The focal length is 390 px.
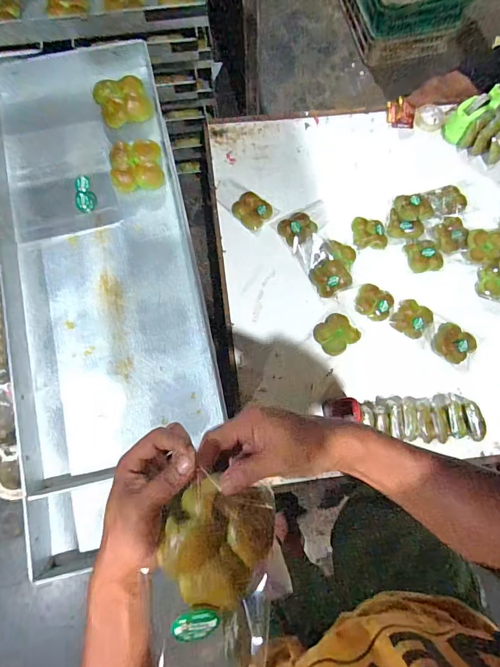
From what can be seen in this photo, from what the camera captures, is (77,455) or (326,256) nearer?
(77,455)

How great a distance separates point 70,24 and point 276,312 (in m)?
1.005

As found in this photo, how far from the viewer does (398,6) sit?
1.739m

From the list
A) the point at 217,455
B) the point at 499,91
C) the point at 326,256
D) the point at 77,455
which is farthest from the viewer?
the point at 499,91

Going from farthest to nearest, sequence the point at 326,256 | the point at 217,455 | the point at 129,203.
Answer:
the point at 326,256
the point at 129,203
the point at 217,455

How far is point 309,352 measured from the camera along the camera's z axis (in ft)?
3.878

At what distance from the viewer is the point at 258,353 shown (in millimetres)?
1176

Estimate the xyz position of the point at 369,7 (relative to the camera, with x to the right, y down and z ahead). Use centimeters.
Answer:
(54.3, -148.6, 178.8)

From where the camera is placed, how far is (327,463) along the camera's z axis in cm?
33.8

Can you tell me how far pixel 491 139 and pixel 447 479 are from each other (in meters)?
1.432

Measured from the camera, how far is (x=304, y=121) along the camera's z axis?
1404 millimetres

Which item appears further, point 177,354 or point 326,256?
point 326,256

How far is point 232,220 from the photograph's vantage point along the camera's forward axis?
4.145 ft

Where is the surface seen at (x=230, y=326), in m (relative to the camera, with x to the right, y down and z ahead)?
(-0.060, -0.022, 1.198)

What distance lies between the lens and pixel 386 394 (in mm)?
1147

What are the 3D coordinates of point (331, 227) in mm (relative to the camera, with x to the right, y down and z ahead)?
(263, -340, 1260)

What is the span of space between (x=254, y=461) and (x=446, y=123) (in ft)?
5.037

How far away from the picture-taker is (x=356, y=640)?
32.7cm

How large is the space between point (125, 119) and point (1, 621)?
161.1 centimetres

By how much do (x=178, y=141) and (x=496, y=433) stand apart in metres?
1.505

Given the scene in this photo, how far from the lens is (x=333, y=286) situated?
1.187 meters

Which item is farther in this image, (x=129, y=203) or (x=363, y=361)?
(x=363, y=361)

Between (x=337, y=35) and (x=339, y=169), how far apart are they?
0.946 meters
